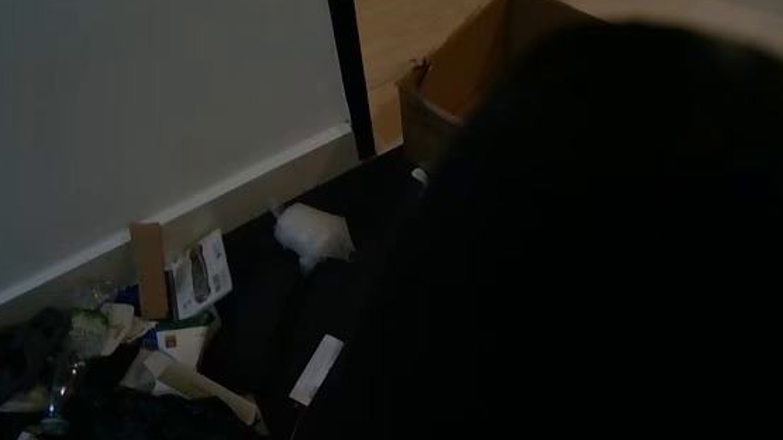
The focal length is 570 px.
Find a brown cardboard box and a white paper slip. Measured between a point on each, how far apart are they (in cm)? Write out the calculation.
Brown cardboard box: pixel (442, 89), depth ≈ 88.5 cm
White paper slip: pixel (317, 373), depth ≈ 71.3 cm
Difference across the image ≈ 42.8 cm
Depth difference = 88.5 − 71.3 = 17.2 cm
Distance = √(difference across the image² + depth difference²) = √(42.8² + 17.2²) = 46.1 cm
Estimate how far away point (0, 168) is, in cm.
59.3
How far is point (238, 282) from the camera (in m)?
0.802
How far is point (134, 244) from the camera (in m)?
0.760
